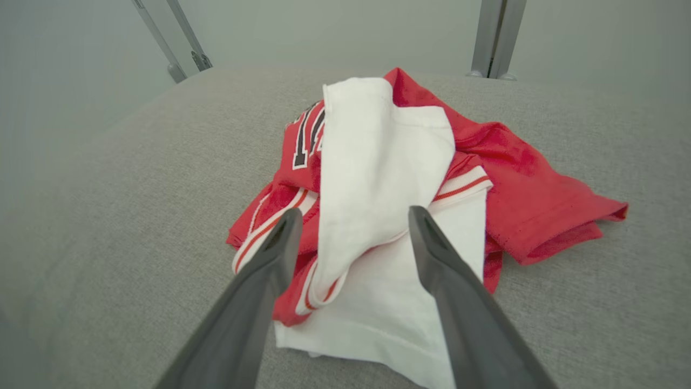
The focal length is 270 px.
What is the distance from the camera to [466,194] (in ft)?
0.549

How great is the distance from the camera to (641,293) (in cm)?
14.1

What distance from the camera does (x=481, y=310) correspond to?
65 millimetres

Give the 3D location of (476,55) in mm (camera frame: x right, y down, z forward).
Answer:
(284, -297, 567)

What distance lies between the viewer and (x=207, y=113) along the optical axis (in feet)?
1.220

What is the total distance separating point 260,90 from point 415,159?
30.9 centimetres

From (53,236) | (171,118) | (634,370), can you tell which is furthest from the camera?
(171,118)

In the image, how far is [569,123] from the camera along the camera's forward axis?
0.241 meters

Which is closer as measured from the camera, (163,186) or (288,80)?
(163,186)

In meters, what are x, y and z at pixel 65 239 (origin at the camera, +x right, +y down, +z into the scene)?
(-0.300, 0.049, 0.272)

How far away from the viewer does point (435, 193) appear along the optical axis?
0.164m

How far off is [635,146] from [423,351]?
0.812ft

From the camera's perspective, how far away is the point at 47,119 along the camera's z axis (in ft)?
2.341

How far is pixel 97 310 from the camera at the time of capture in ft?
0.698

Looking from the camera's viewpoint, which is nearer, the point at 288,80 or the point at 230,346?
the point at 230,346

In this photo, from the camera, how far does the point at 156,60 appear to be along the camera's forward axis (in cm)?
92.1

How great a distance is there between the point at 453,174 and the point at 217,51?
42.78 inches

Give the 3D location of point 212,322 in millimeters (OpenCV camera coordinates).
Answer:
(-31, 31, 62)

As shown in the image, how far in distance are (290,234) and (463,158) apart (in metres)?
0.142

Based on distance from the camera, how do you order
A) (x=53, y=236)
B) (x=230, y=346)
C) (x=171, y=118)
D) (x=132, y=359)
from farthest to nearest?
(x=171, y=118) → (x=53, y=236) → (x=132, y=359) → (x=230, y=346)

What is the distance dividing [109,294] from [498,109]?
39.8 centimetres

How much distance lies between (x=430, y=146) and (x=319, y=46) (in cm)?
69.8

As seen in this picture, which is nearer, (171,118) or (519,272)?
(519,272)
